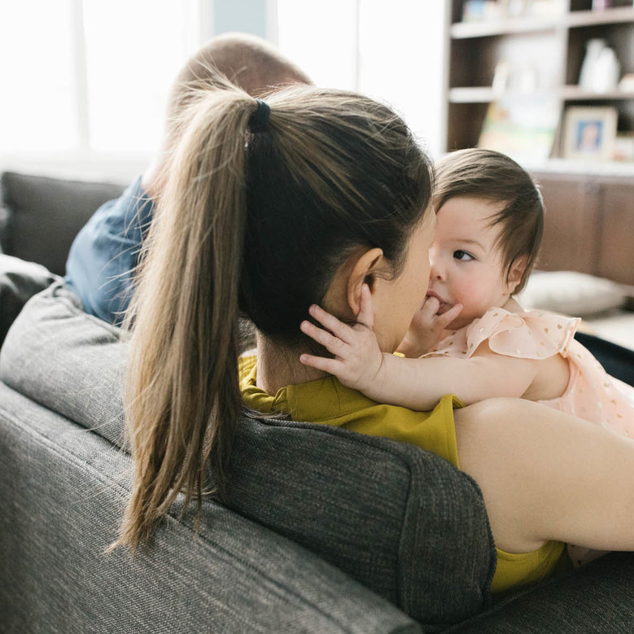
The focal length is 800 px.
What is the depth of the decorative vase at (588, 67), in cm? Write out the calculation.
Endpoints: (599, 38), (581, 88)
True span ≈ 33.8 cm
Span in the image = √((599 - 581)² + (88 - 38)²) = 53 px
Depth = focal length · true span / span in the image = 800 · 33.8 / 53 = 510.2 cm
